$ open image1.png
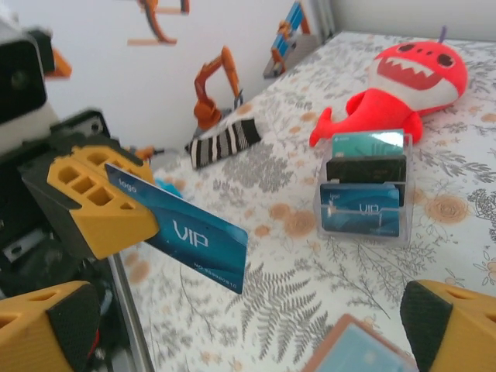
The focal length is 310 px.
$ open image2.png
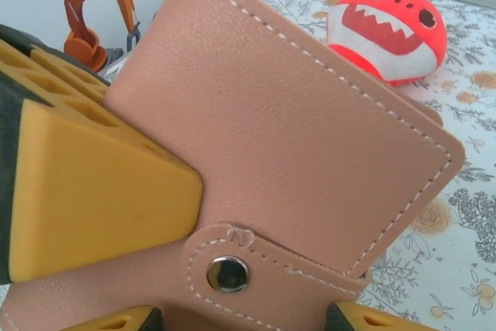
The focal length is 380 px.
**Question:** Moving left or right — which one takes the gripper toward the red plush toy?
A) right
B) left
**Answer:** A

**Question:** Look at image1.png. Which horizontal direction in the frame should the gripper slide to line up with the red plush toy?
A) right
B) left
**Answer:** A

